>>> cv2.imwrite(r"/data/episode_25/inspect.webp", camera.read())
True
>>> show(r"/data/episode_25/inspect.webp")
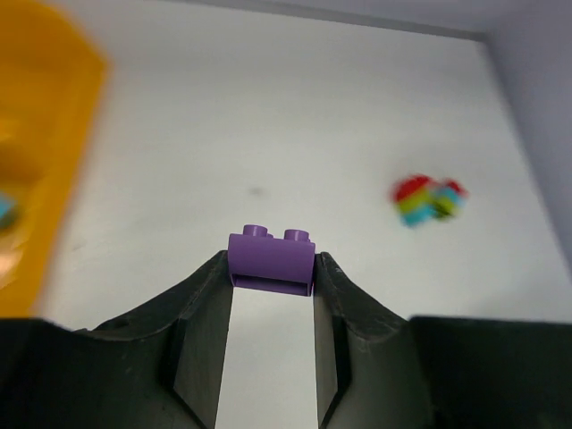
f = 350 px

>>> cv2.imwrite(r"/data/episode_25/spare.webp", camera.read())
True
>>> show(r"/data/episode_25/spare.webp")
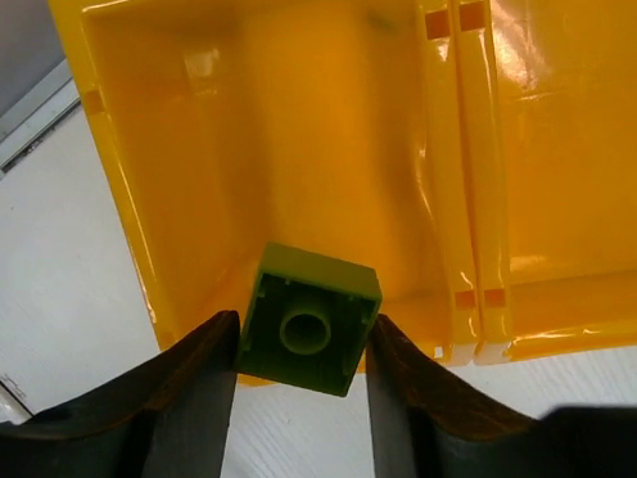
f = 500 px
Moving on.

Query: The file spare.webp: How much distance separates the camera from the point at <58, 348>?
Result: 29.1 cm
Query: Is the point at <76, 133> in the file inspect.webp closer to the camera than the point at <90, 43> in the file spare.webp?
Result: no
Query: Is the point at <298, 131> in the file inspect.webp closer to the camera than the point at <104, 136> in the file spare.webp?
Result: no
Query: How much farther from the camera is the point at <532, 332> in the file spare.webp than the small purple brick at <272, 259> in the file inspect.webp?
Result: 8.2 cm
